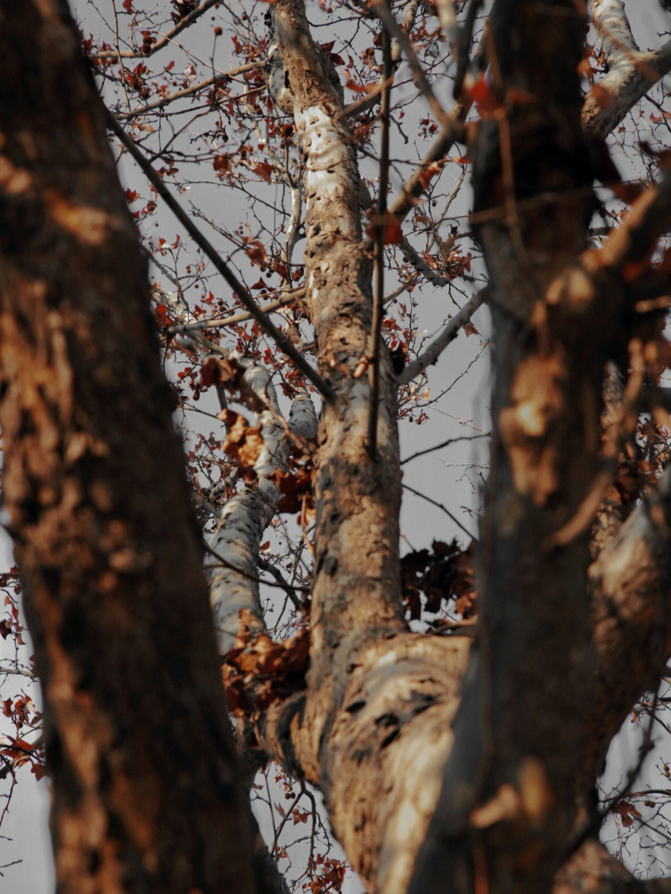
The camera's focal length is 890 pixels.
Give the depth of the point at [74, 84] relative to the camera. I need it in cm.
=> 108.7 centimeters
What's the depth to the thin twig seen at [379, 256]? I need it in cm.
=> 149.3 centimeters
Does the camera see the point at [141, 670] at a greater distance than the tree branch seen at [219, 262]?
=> No
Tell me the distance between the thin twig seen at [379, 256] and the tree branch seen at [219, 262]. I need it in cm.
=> 29.3 centimeters
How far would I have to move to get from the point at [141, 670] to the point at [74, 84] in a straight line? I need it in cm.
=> 70.9 centimeters
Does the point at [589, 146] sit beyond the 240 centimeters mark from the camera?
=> No
